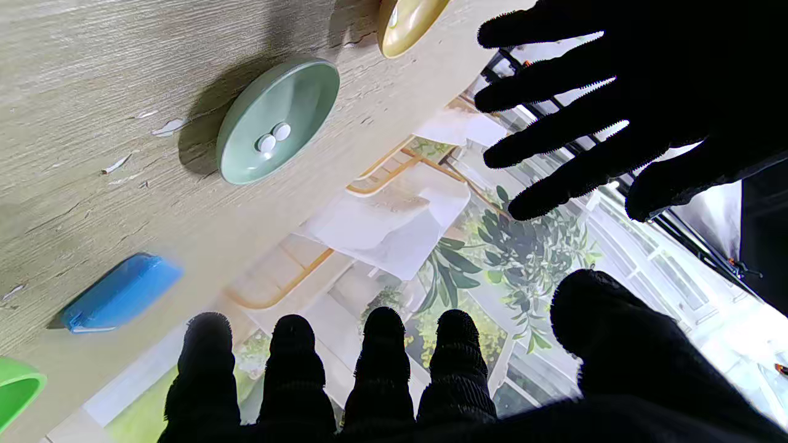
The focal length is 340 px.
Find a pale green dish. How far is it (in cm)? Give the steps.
Pixel: (288, 96)
Endpoints: (220, 172), (329, 63)
Size in pixels = sqrt((329 - 220)^2 + (172 - 63)^2) = 154 px
Actual size: about 9.1 cm
Distance = focal length * actual size / size in pixels = 340 * 9.1 / 154 = 20.1 cm
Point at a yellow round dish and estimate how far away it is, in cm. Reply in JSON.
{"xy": [409, 28], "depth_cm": 26.6}
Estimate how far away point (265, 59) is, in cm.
18.4
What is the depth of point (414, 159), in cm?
73.4
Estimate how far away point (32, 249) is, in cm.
15.5
